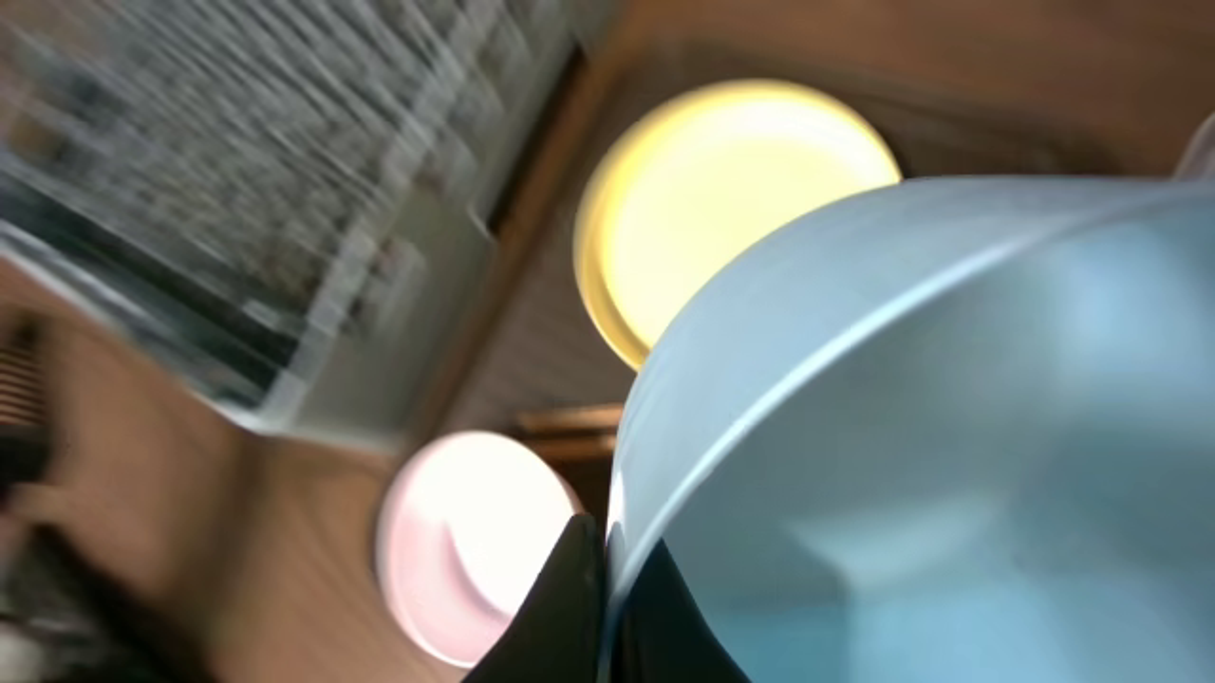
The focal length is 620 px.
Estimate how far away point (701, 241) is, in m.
0.372
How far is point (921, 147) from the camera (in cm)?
34.1
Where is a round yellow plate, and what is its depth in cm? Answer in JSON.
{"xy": [752, 150], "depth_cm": 37.4}
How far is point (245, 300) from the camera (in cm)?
46.6
